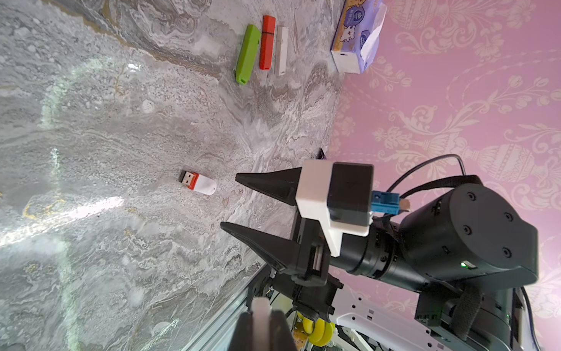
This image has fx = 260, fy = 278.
The distance from the camera to the point at x=234, y=207 comes out to 0.363 metres.
The distance between the lens and the point at x=72, y=45 is 0.142 metres.
From the look of it, the point at x=368, y=160 is 0.752 metres from the camera.
The image puts the point at x=60, y=87 at a depth of 0.142 metres.
The range from the camera to the point at x=504, y=11 is 0.568 metres.
In the real scene, the point at x=194, y=167 and the point at x=72, y=45 are separated by 0.141 metres, point to point.
The distance from the camera to the point at x=194, y=167 is 0.265 metres.
From the point at x=504, y=11 to the point at x=368, y=160 it is 0.394 metres.
